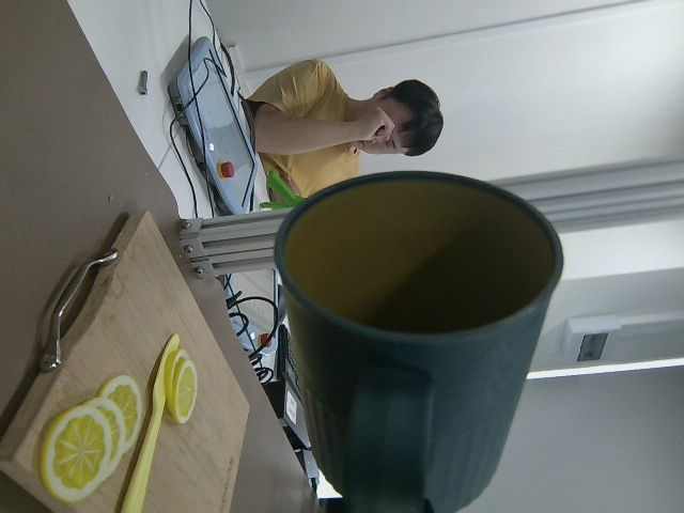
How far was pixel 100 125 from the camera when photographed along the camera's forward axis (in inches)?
16.89

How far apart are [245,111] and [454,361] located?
3.902 ft

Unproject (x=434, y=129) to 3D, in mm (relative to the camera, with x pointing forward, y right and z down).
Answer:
(1214, 224, -316)

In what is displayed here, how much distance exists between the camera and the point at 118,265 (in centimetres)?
40.0

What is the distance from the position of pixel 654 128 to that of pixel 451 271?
9.220ft

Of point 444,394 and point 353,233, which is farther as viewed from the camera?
point 353,233

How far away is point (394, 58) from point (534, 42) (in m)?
0.638

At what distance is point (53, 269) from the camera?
352 millimetres

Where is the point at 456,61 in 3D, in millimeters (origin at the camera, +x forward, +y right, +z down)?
(2344, 539, -934)

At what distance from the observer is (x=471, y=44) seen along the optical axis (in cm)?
229.3

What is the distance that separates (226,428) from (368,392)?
1.680 ft

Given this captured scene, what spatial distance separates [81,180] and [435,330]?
332 millimetres

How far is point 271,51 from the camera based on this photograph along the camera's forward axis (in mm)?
2384

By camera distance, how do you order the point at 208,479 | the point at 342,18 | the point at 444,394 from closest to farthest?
the point at 444,394 → the point at 208,479 → the point at 342,18

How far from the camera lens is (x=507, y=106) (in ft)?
8.041

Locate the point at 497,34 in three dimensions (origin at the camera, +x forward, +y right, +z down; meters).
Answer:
(2.260, 0.705, -1.023)

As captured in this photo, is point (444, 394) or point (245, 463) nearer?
point (444, 394)

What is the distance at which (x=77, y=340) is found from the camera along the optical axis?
1.127 ft

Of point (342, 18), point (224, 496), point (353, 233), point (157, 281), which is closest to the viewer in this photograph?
point (353, 233)

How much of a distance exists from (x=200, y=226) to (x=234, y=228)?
0.040 m

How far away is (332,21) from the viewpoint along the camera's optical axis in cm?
228.4

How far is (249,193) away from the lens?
1057 millimetres

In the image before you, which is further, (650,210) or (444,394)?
(650,210)
